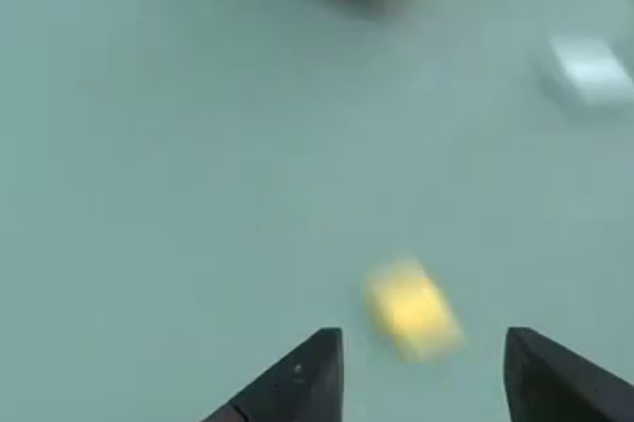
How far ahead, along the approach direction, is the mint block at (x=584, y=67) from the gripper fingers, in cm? Roughly 33.1 centimetres
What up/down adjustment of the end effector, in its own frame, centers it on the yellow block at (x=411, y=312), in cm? 5.9 centimetres down
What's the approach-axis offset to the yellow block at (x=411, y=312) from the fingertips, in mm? Roughly 150 millimetres
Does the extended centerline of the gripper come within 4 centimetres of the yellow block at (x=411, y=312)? No
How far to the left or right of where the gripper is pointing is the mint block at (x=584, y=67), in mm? 139 millimetres right
